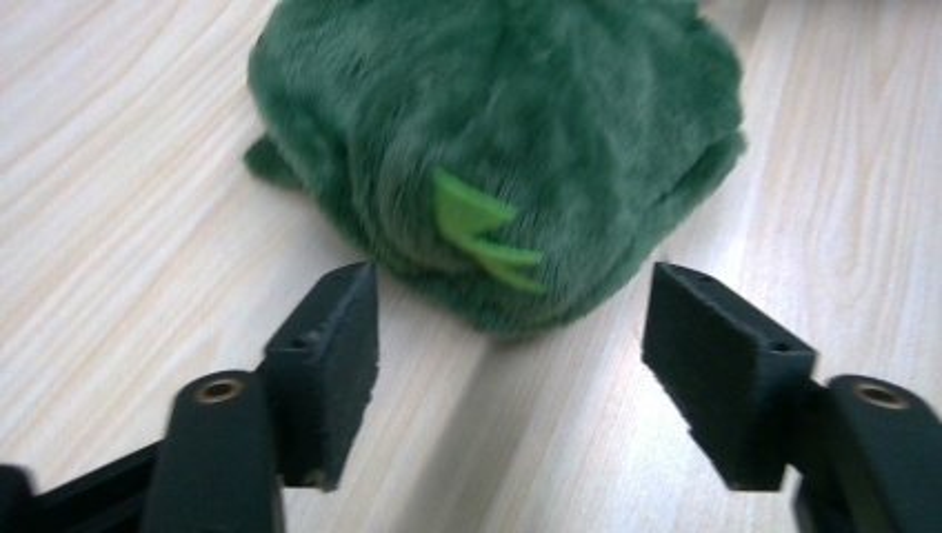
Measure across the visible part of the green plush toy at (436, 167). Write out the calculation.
Real size ≈ 16.6 cm
Edge pixels: (249, 167), (729, 167)
Size in the image = 729 - 249 = 480 px
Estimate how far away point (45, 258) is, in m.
0.166
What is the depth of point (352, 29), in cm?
14.4
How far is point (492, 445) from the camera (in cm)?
14.6
